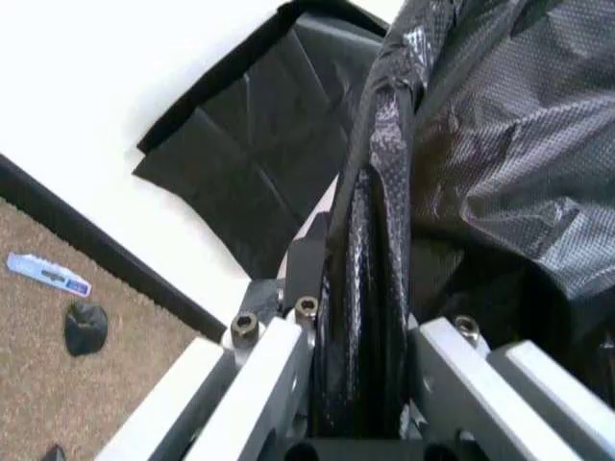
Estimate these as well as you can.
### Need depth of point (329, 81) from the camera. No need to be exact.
35 centimetres.

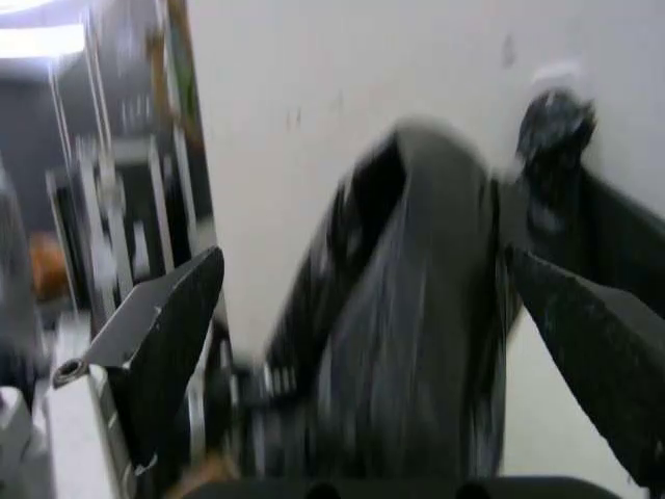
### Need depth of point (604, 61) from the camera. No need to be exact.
38 centimetres.

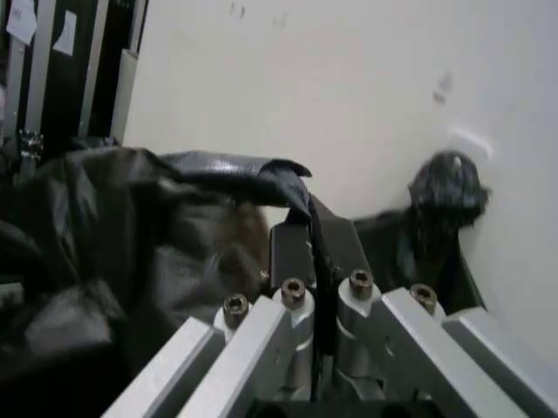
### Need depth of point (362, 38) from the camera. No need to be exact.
41 centimetres.

